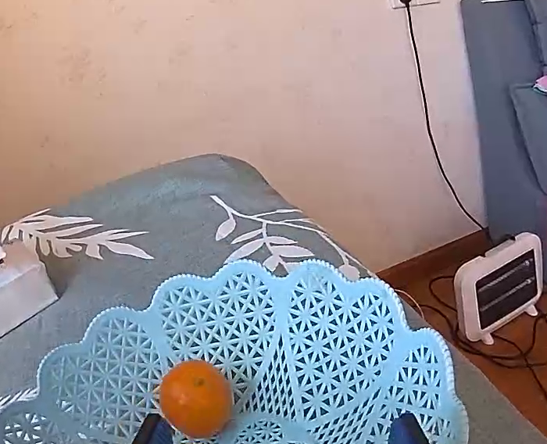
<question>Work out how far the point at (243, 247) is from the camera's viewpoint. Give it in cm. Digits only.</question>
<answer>39.7</answer>
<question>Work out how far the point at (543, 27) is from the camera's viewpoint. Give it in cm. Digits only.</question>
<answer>120.5</answer>
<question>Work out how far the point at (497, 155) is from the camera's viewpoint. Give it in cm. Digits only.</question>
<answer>141.8</answer>
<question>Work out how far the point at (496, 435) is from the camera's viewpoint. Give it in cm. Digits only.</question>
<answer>18.1</answer>
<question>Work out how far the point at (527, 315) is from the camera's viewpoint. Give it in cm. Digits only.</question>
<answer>126.8</answer>
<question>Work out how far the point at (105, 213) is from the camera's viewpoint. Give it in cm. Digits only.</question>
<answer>54.5</answer>
